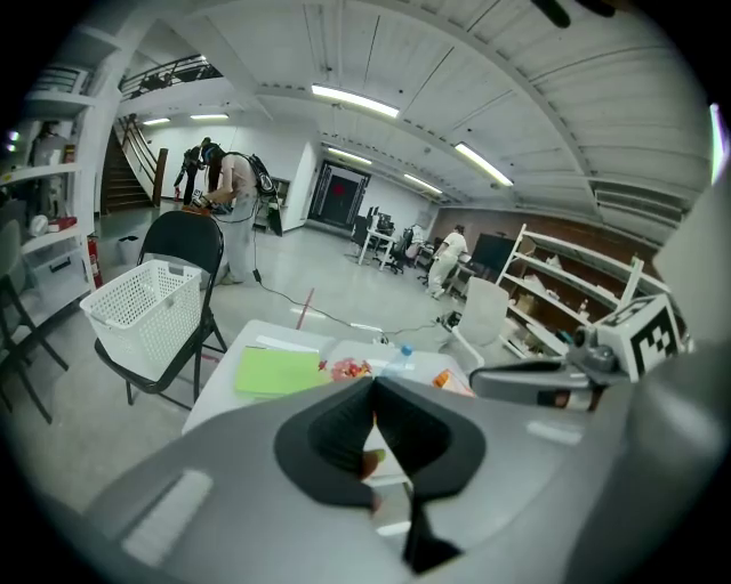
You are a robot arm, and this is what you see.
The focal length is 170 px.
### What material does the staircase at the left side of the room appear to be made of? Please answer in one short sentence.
The staircase appears to be made of dark wood.

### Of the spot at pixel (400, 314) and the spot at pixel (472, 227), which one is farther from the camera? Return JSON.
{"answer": "spot at pixel (472, 227)"}

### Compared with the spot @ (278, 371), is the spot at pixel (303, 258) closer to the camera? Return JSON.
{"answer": false}

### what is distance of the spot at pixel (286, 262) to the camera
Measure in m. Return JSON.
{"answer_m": 2.35}

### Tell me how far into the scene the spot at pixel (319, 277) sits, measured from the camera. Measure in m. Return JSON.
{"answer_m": 2.29}

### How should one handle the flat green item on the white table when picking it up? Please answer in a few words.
Grip it gently by one edge.

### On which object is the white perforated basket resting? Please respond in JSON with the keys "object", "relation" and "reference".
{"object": "white perforated basket", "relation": "on", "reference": "black folding chair"}

